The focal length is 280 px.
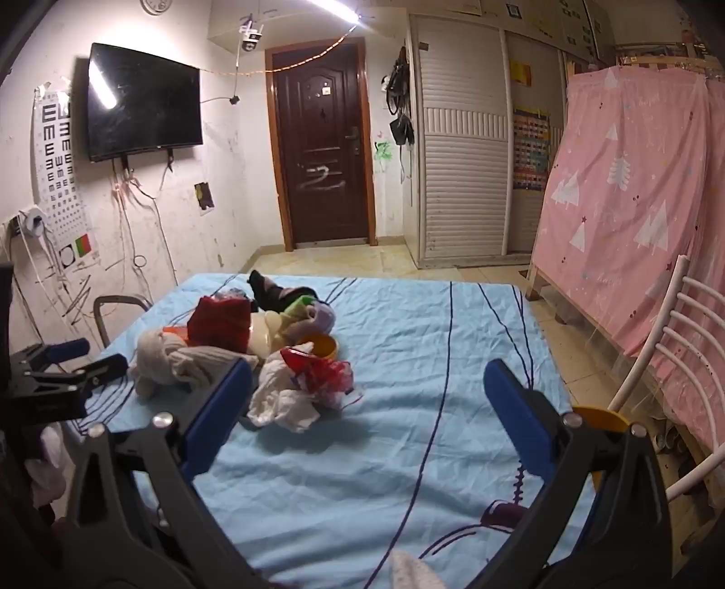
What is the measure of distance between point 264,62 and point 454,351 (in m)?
2.82

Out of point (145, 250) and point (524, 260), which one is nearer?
point (145, 250)

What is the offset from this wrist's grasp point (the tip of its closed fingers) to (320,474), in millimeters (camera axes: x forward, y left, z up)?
(30, 33, -94)

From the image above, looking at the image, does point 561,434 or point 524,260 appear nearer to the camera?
point 561,434

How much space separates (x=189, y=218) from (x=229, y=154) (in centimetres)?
84.3

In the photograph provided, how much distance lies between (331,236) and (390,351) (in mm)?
2517

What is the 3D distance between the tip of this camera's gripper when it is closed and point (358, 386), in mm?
126

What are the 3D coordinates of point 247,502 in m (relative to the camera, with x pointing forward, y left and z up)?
(0.135, 0.082, -0.149)

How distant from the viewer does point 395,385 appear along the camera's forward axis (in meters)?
0.24

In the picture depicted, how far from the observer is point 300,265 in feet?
7.83

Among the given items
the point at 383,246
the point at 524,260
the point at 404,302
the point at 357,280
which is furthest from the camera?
the point at 383,246

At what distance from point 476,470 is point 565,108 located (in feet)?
8.73

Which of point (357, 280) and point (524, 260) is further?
point (524, 260)

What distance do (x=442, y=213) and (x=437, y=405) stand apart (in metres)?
1.95

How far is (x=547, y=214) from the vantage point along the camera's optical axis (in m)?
1.39

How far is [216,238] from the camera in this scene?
5.941 feet

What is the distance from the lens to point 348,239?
8.950ft

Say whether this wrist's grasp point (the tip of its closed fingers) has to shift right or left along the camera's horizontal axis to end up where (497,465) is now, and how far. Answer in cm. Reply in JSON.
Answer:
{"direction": "right", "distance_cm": 9.4}

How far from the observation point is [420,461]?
17.0 centimetres

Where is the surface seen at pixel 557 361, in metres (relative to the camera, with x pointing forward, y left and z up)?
(1.154, -0.974, -0.388)

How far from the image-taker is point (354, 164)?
239.4 cm

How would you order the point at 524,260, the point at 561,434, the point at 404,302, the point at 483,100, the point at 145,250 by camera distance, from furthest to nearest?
1. the point at 524,260
2. the point at 483,100
3. the point at 145,250
4. the point at 404,302
5. the point at 561,434

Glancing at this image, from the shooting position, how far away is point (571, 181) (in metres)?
1.17

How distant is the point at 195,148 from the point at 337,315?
1818 millimetres

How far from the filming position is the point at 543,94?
152.8 cm

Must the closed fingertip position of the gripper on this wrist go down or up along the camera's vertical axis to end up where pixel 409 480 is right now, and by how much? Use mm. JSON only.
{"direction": "down", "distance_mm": 92}

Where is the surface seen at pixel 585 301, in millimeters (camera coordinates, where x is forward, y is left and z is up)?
(1101, -1108, -83)
